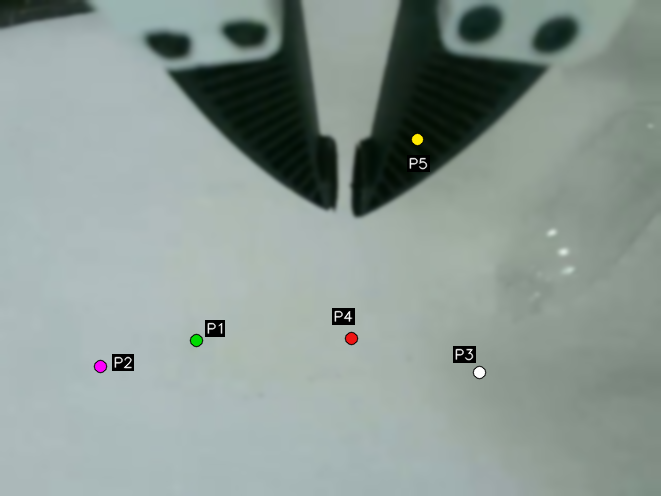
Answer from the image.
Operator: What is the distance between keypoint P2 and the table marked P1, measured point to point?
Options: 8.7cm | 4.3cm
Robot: 4.3cm
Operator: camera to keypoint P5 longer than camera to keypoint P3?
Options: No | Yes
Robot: No
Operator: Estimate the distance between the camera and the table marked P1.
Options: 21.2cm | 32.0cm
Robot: 21.2cm
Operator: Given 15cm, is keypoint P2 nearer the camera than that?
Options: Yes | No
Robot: No
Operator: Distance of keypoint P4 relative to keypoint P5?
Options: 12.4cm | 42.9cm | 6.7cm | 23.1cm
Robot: 12.4cm
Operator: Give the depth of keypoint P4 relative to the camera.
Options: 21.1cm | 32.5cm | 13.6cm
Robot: 21.1cm
